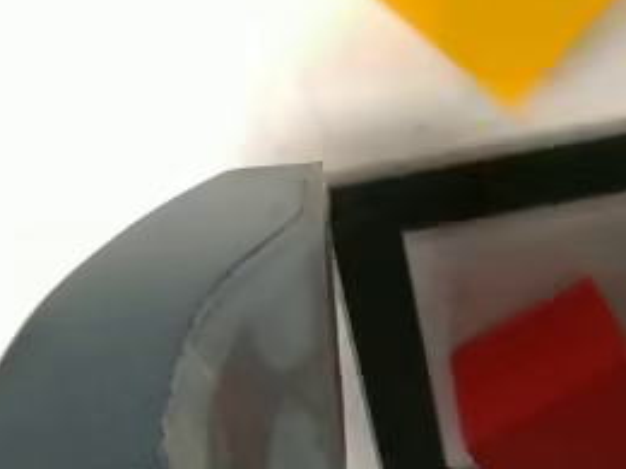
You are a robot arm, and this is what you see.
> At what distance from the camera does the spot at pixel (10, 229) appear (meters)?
0.228m
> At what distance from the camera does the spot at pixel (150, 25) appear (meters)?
0.207m
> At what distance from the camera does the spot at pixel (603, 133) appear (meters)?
0.213m
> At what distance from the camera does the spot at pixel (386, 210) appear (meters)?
0.222m
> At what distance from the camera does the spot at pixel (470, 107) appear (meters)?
0.211m
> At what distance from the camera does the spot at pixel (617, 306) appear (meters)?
0.231m
